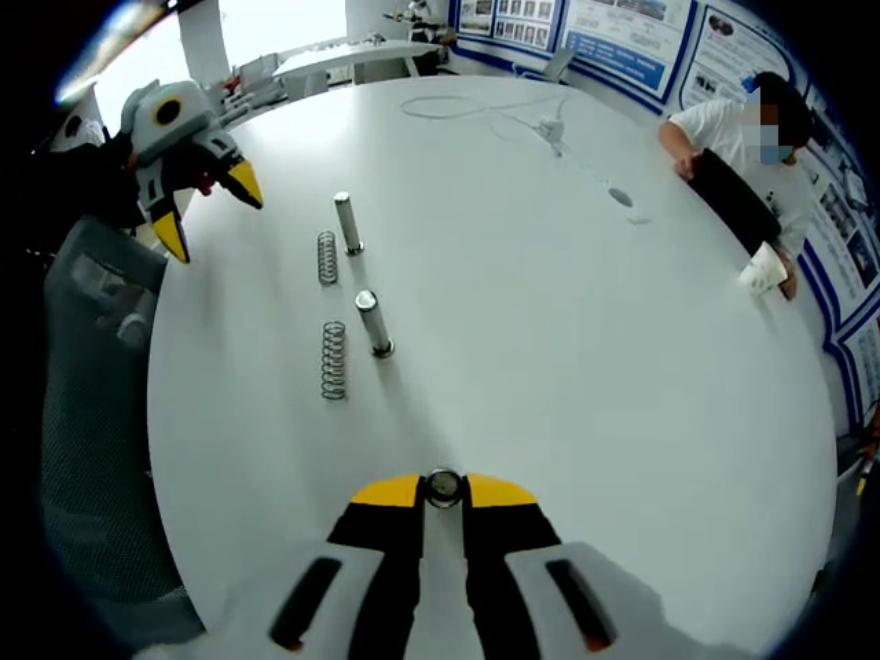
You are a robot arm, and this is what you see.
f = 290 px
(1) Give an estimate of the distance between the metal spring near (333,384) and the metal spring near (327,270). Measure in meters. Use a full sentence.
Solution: The vector from the metal spring near (333,384) to the metal spring near (327,270) has a length of 0.099 meters.
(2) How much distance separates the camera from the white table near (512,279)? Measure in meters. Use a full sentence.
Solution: Judging by eye, the white table near (512,279) is 0.229 meters from the camera.
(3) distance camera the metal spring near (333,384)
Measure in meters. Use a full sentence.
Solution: From where the picture was taken, the metal spring near (333,384) is about 0.182 meters away.
